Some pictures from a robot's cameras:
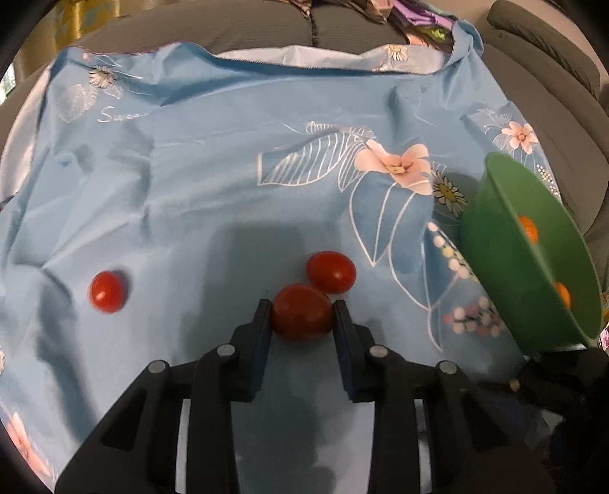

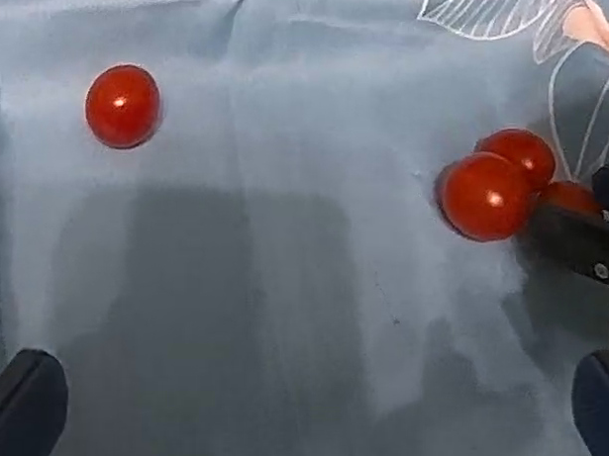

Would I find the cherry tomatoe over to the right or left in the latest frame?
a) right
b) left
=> a) right
